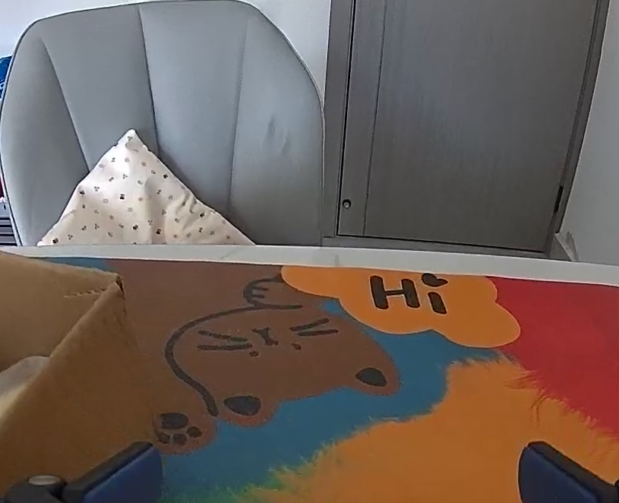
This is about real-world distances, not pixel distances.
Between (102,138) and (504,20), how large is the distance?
136.2cm

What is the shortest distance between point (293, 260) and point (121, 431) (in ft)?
0.79

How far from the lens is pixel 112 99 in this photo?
74.5 centimetres

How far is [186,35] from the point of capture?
30.90 inches

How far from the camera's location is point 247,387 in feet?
0.97

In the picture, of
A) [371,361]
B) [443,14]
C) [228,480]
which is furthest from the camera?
[443,14]

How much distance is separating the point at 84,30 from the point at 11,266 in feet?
2.10

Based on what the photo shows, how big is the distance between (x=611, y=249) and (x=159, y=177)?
4.349ft

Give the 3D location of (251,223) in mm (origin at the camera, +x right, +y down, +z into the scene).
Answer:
(-87, -44, 855)

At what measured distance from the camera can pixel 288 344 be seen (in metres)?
0.33

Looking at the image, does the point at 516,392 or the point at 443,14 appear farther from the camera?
the point at 443,14

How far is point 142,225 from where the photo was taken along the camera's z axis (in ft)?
2.42

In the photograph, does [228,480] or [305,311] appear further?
[305,311]

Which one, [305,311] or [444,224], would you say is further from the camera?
[444,224]

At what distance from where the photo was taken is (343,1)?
1604mm

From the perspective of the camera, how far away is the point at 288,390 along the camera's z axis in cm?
29.6

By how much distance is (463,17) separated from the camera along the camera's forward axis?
1.61m

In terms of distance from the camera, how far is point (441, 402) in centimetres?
29.0

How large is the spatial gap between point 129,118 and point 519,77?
135.6 cm

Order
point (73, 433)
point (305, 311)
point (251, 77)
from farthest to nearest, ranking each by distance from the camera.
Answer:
point (251, 77) > point (305, 311) > point (73, 433)

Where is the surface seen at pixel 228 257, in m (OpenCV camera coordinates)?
(-0.060, 0.004, 0.417)

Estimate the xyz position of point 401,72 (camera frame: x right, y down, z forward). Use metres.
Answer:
(0.281, -0.568, 1.706)

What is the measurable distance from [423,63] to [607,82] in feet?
1.94
